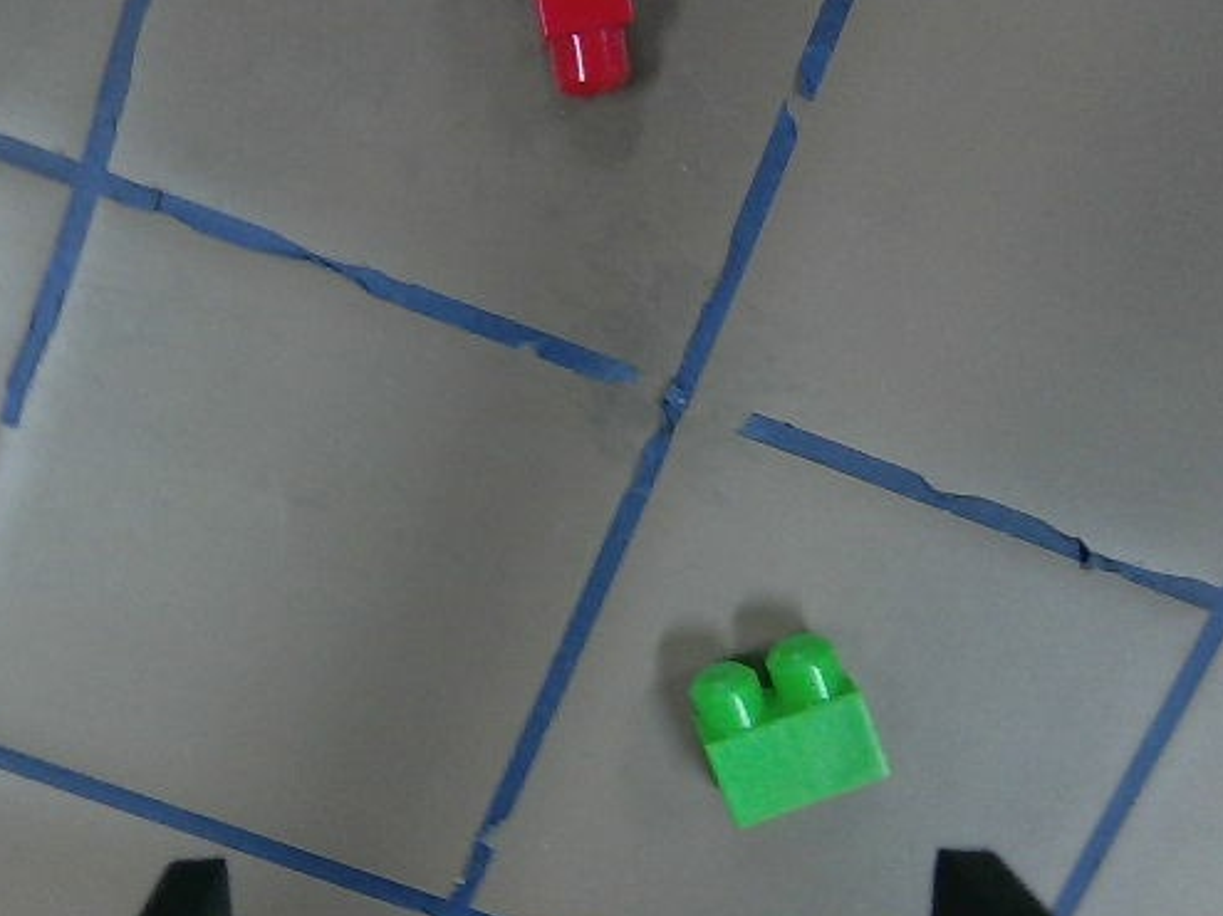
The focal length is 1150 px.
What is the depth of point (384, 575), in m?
0.461
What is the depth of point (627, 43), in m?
0.418
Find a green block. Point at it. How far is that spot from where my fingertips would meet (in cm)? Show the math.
Where the fingertips would meet: at (574, 882), depth ≈ 16.0 cm
Green block: at (795, 741), depth ≈ 43.8 cm
Ahead = object depth − fingertip depth = 43.8 − 16.0 = 27.8 cm
Right of the fingertips ≈ 10.5 cm
Down from the fingertips ≈ 4.7 cm
Distance = √(ahead² + right² + down²) = √(27.8² + 10.5² + 4.7²) = 30.1 cm
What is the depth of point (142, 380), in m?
0.446
